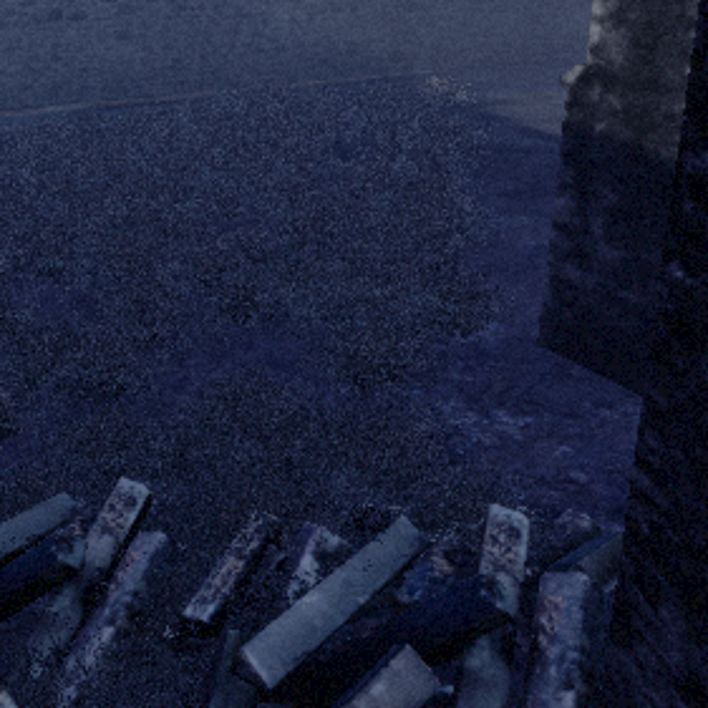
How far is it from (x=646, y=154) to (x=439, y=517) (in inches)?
116

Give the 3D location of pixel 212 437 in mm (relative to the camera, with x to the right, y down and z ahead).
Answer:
(-905, 503, 5034)

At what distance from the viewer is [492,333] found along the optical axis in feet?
24.1

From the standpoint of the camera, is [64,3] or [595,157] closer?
[595,157]

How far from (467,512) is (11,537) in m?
2.49

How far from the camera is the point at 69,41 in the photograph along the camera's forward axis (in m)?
18.6

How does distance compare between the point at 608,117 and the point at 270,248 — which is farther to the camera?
the point at 270,248

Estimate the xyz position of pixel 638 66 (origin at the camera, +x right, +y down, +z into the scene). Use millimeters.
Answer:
(1869, -1953, 5596)

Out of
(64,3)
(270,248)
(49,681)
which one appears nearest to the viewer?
(49,681)

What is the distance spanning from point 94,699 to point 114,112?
16698 mm

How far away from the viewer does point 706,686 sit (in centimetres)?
293

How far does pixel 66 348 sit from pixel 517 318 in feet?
13.2

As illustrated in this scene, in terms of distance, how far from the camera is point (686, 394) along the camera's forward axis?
9.04ft

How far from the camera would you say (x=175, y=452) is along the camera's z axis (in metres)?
5.29

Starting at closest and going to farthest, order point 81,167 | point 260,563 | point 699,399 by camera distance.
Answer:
point 699,399 → point 260,563 → point 81,167

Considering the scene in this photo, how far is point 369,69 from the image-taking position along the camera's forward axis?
21130 millimetres

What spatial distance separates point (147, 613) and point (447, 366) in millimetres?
3630

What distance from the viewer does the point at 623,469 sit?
5.58 m

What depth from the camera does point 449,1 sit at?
20951 mm

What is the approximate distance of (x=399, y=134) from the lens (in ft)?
42.3

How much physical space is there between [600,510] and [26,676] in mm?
3388

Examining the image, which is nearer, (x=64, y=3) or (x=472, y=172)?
(x=472, y=172)

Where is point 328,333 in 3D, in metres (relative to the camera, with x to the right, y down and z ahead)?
(-0.26, -0.21, 7.35)
